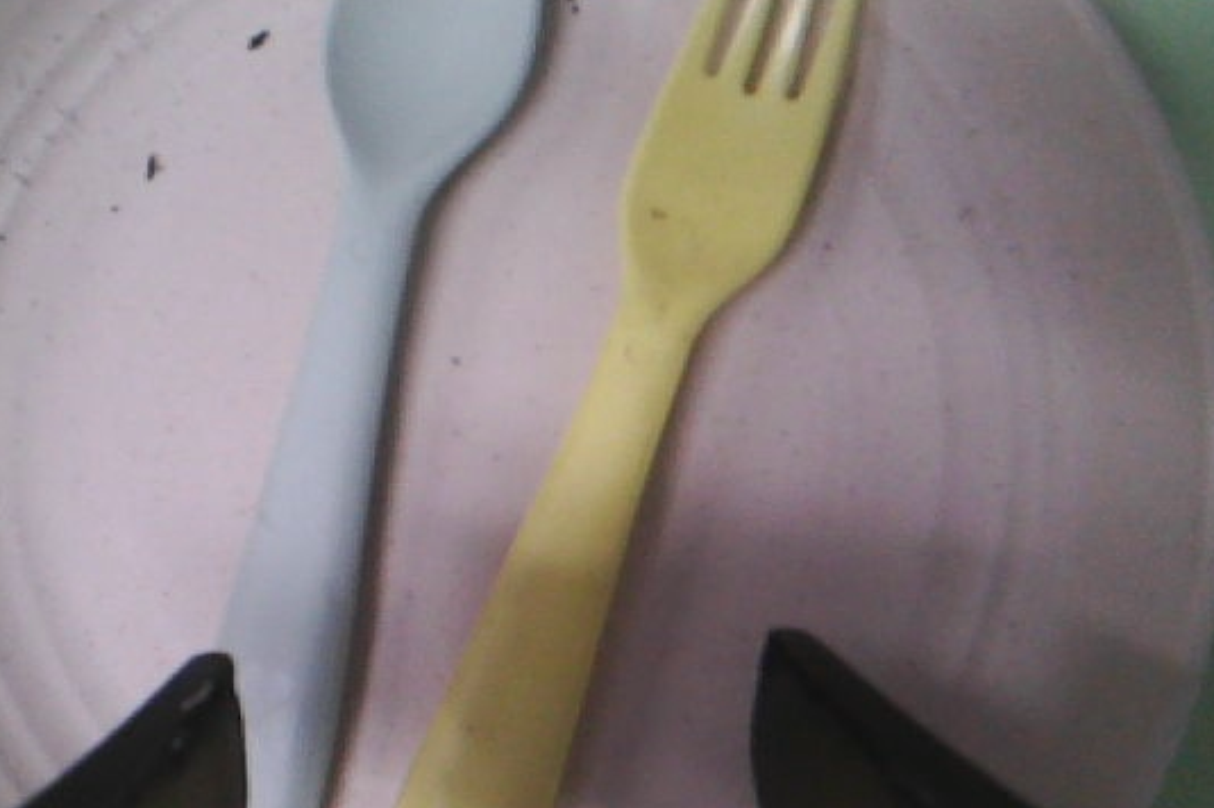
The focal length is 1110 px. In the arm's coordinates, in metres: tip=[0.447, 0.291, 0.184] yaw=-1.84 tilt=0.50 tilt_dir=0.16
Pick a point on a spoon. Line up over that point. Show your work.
Spoon: pixel (436, 14)
Going straight down, the gripper lands at: (581, 676)
Error right in the image ≈ -0.017 m
Error up in the image ≈ 0.095 m
Image right, in the arm's axes = (cos(yaw), sin(yaw)) = (cos(-1.84), sin(-1.84)) = (-0.266, -0.964)
Image up, in the arm's axes = (-sin(yaw), cos(yaw)) = (0.964, -0.266)
Move = error right × image right + error up × image up = -0.017 × (-0.266, -0.964) + 0.095 × (0.964, -0.266) = (0.096, -0.009) m
Target = tip + move = (0.447, 0.291) + (0.096, -0.009) = (0.543, 0.282) m
Length of the move = √(0.096² + (-0.009)²) = 0.096 m
Lined up to begin with (within 0.02 m)? 0.096 ≥ 0.02, so no
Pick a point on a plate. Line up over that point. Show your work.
Plate: pixel (940, 459)
Going straight down, the gripper lands at: (581, 676)
Error right in the image ≈ 0.049 m
Error up in the image ≈ 0.029 m
Image right, in the arm's axes = (cos(yaw), sin(yaw)) = (cos(-1.84), sin(-1.84)) = (-0.266, -0.964)
Image up, in the arm's axes = (-sin(yaw), cos(yaw)) = (0.964, -0.266)
Move = error right × image right + error up × image up = 0.049 × (-0.266, -0.964) + 0.029 × (0.964, -0.266) = (0.015, -0.055) m
Target = tip + move = (0.447, 0.291) + (0.015, -0.055) = (0.462, 0.236) m
Length of the move = √(0.015² + (-0.055)²) = 0.057 m
Lined up to begin with (within 0.02 m)? 0.057 ≥ 0.02, so no
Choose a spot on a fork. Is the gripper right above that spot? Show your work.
Fork: pixel (734, 139)
Going straight down, the gripper lands at: (581, 676)
Error right in the image ≈ 0.023 m
Error up in the image ≈ 0.074 m
Image right, in the arm's axes = (cos(yaw), sin(yaw)) = (cos(-1.84), sin(-1.84)) = (-0.266, -0.964)
Image up, in the arm's axes = (-sin(yaw), cos(yaw)) = (0.964, -0.266)
Move = error right × image right + error up × image up = 0.023 × (-0.266, -0.964) + 0.074 × (0.964, -0.266) = (0.065, -0.042) m
Target = tip + move = (0.447, 0.291) + (0.065, -0.042) = (0.512, 0.249) m
Length of the move = √(0.065² + (-0.042)²) = 0.077 m
Lined up (within 0.02 m)? 0.077 ≥ 0.02, so no
